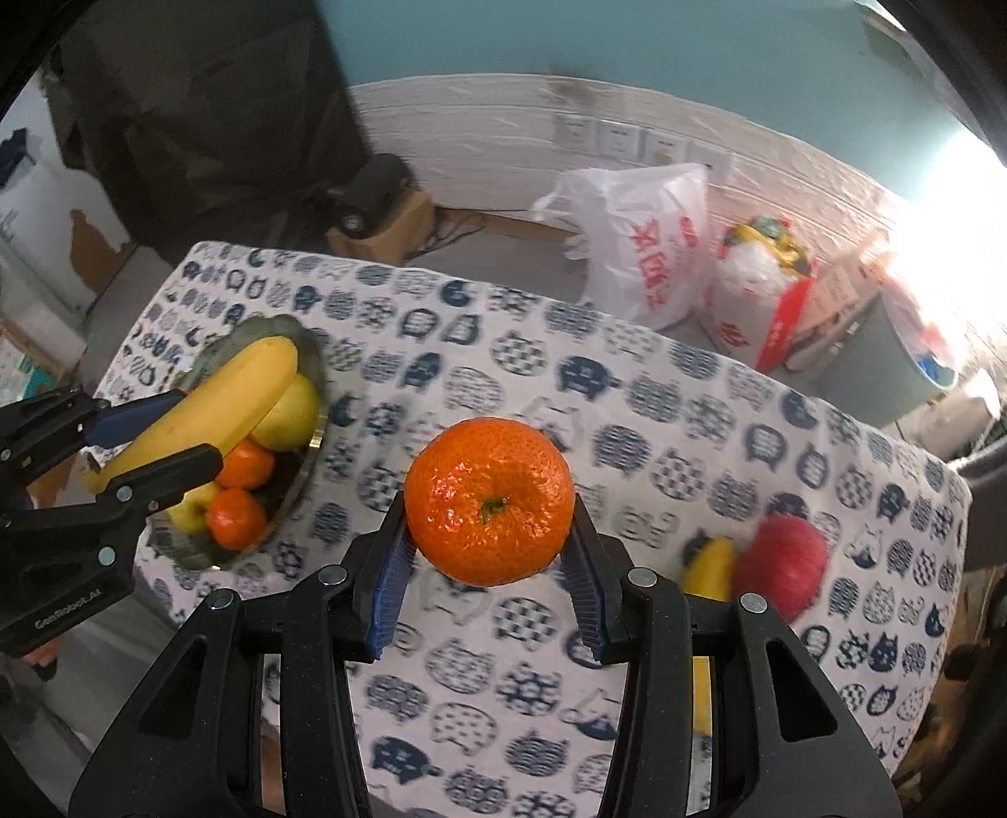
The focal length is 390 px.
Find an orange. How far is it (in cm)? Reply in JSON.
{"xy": [491, 489], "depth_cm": 8.9}
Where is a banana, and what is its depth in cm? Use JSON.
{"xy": [225, 407], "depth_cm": 14.2}
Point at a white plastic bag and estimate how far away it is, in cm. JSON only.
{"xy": [641, 219], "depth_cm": 55.1}
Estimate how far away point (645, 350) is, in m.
0.28
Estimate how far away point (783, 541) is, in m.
0.17
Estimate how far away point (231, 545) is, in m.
0.23
